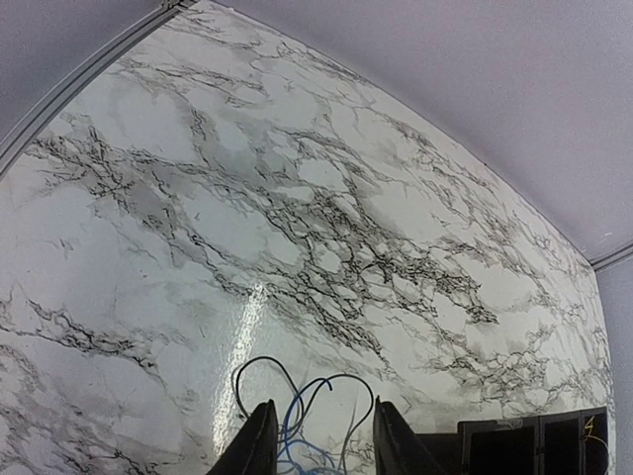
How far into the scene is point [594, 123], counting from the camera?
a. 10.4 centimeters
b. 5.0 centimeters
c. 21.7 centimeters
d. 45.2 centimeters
d.
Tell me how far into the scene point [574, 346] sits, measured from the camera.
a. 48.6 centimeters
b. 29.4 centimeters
a.
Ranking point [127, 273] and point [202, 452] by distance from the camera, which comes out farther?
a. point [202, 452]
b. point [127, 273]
b.
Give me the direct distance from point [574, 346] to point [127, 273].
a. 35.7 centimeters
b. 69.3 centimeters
b.
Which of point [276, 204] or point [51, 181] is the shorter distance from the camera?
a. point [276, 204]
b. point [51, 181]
b.
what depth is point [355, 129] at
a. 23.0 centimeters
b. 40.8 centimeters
b.
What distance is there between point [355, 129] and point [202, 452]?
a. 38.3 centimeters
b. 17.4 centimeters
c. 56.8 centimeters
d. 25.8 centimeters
a.
